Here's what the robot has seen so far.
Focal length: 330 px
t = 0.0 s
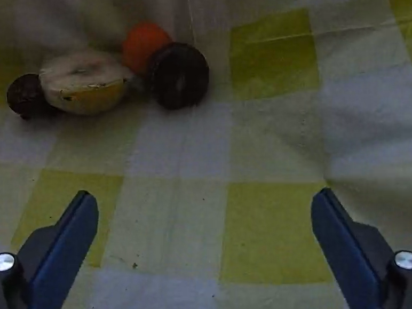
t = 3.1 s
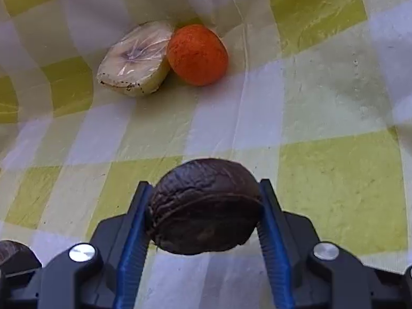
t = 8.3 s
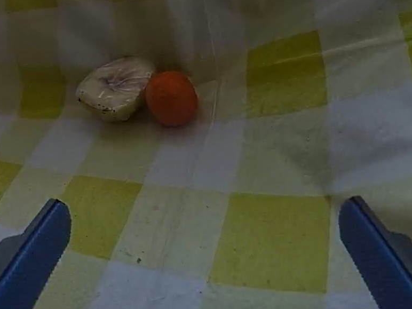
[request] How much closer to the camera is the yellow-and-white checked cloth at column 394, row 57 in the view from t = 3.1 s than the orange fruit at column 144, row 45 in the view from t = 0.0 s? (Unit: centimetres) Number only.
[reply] 7.3
